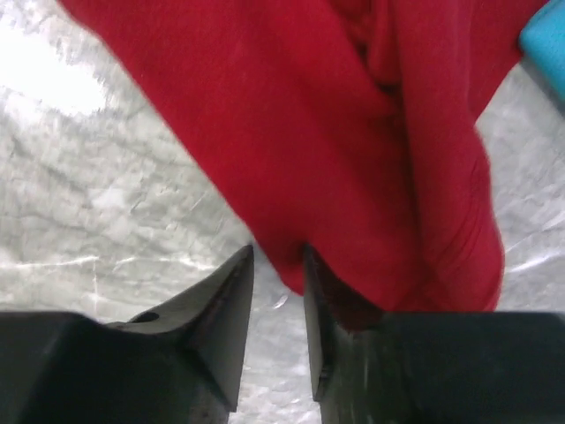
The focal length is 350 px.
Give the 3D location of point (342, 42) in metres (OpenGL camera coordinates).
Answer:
(0.016, 0.051, -0.106)

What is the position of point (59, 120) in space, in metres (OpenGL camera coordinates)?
(-0.077, 0.030, -0.116)

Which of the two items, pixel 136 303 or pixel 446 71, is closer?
pixel 446 71

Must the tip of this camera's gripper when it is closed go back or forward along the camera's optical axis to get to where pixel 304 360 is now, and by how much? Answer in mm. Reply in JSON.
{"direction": "forward", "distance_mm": 40}

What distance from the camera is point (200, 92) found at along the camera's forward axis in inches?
4.34

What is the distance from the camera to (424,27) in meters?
0.096

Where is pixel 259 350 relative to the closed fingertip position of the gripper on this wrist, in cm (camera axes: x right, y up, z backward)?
(-1.0, -5.5, -3.1)

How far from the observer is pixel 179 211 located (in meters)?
0.137

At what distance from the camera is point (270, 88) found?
11.2 cm

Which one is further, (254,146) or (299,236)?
(299,236)

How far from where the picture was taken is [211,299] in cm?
8.8

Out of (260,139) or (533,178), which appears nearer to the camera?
(260,139)

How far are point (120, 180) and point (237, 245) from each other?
0.052 meters

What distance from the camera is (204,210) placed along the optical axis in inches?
5.46

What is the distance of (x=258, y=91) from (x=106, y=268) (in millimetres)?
97

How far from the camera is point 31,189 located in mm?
125

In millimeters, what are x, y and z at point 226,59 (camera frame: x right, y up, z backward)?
(-19, 46, -106)

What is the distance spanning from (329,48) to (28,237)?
13.2cm

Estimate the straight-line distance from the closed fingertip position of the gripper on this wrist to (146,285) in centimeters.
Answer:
6.0

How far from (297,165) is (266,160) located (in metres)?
0.012

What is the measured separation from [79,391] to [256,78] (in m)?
0.097

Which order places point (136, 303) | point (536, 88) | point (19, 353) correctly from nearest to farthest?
point (19, 353)
point (536, 88)
point (136, 303)

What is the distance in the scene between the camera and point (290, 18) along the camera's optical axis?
104 mm

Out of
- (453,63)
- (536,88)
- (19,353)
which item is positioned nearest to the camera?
(19,353)

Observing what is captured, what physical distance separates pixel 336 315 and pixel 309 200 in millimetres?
64

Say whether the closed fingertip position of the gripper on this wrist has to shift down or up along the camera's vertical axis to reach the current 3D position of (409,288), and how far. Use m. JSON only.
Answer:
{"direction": "down", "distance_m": 0.019}

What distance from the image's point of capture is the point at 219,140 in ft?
0.393
